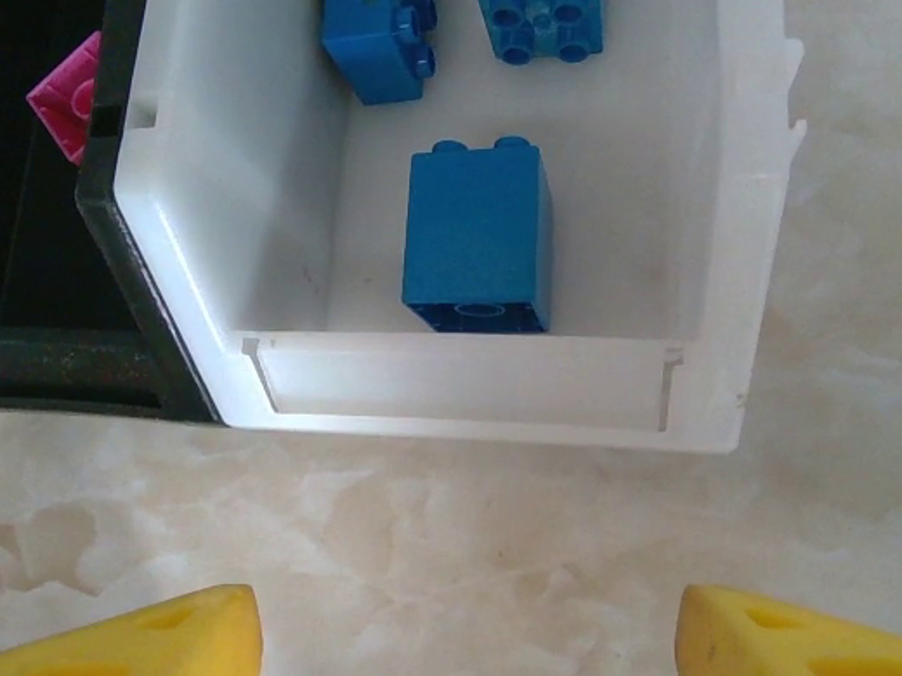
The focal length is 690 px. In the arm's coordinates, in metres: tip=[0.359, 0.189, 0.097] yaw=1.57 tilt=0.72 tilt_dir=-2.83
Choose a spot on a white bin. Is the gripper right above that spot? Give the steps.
White bin: at (725, 200)
Spot straight below the gripper: (555, 571)
Error right in the image ≈ 0.040 m
Error up in the image ≈ 0.064 m
Image right, in the arm's axes = (cos(yaw), sin(yaw)) = (cos(1.57), sin(1.57)) = (0.001, 1.000)
Image up, in the arm's axes = (-sin(yaw), cos(yaw)) = (-1.000, 0.001)
Move = error right · image right + error up · image up = 0.040 · (0.001, 1.000) + 0.064 · (-1.000, 0.001) = (-0.064, 0.040) m
Goal = tip + move = (0.359, 0.189) + (-0.064, 0.040) = (0.295, 0.229) m
Distance to move = √((-0.064)² + 0.040²) = 0.075 m
Lined up (within 0.02 m)? 0.075 ≥ 0.02, so no
